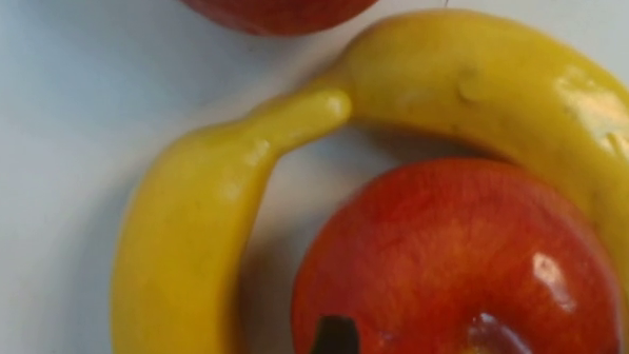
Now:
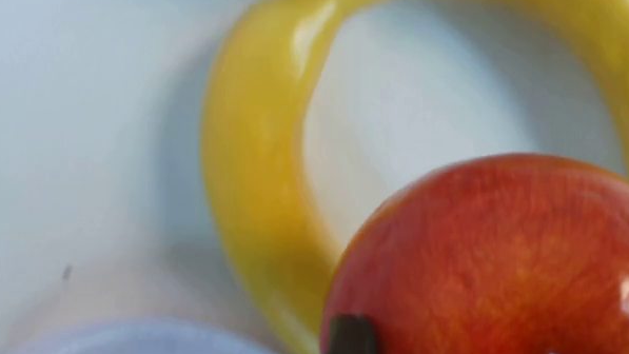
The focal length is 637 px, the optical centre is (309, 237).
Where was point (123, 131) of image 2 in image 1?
[17, 275]
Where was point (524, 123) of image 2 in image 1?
hidden
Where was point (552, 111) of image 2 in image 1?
hidden
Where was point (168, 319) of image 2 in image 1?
out of view
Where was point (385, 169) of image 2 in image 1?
hidden
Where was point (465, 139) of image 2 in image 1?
hidden
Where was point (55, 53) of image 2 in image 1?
out of view
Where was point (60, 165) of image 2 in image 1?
out of view
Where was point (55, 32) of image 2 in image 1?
out of view
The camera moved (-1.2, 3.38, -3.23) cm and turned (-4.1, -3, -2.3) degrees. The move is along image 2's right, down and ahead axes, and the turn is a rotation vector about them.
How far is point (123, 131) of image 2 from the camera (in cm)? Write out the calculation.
Same point in image 1: (17, 275)
Lens distortion: small
Without the rotation = (17, 275) rotated by (4.1, 3, 2.3) degrees = (56, 218)
Parallax in y = 218 - 131 = 87 px
Pixels from centre = 218 - 237 = -19 px
Depth = (focal length * move down - pixels from centre * move ahead) / parallax = (637 * 3.38 - (-19) * (-3.23)) / 87 = (2153.06 - 61.37) / 87 = 2091.69 / 87 = 24.0 cm
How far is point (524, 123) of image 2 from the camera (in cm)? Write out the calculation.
Same point in image 1: hidden, so can't triangulate
Estimated depth: about 22.5 cm
